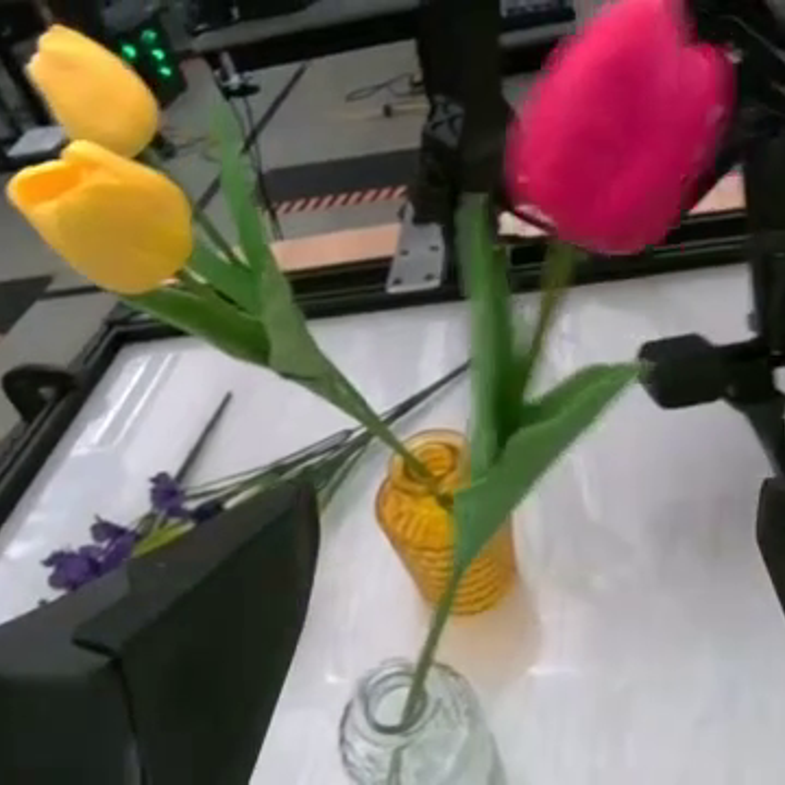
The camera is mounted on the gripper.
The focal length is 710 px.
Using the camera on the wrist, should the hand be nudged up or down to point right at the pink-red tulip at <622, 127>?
It's up.

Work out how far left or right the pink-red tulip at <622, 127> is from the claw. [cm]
About 1.6 centimetres right.

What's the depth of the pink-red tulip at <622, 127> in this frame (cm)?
Looks like 12.7 centimetres.

